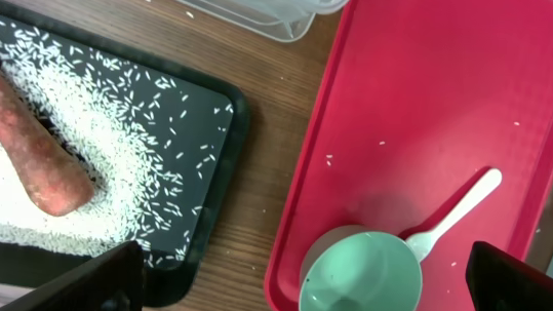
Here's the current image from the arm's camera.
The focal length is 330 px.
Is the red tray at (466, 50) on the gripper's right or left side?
right
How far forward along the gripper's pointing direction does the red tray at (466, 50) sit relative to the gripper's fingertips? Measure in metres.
about 0.277 m
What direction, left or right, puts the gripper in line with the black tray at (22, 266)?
left
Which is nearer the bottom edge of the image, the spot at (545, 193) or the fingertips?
the fingertips
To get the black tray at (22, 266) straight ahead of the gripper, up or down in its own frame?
down
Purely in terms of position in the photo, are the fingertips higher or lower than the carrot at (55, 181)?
lower
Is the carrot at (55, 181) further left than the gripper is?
yes
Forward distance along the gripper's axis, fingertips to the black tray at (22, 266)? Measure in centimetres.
about 11.1 cm
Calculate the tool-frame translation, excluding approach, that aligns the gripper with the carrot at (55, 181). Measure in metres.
0.176 m to the left, 0.055 m down
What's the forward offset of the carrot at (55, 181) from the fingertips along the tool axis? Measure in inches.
about 4.9 in
